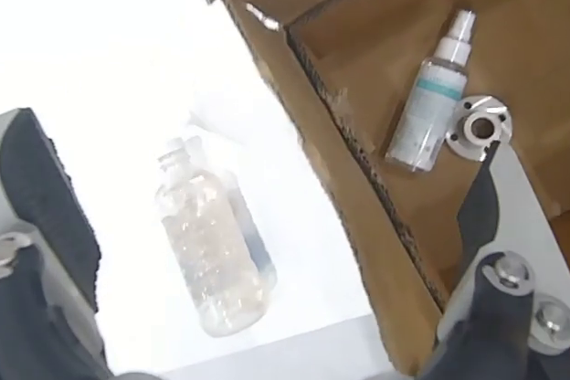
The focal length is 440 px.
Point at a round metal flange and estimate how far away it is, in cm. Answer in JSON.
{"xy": [483, 121], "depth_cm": 37.1}
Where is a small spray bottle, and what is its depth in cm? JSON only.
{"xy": [426, 119], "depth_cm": 36.0}
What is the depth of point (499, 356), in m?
0.072
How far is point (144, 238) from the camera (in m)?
0.437
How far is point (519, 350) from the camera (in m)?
0.074
